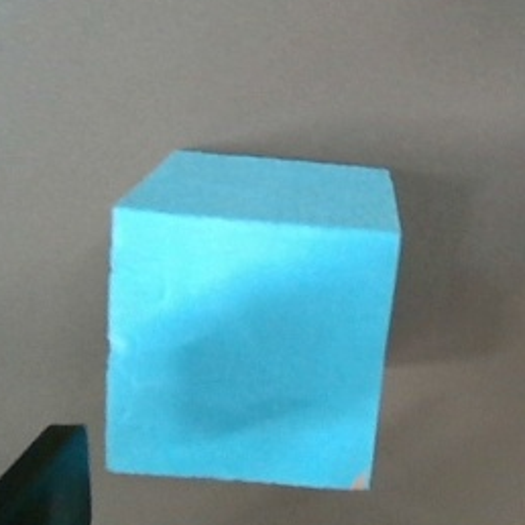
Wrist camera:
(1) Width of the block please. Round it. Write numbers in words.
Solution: two inches
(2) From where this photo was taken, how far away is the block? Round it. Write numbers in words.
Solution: six inches
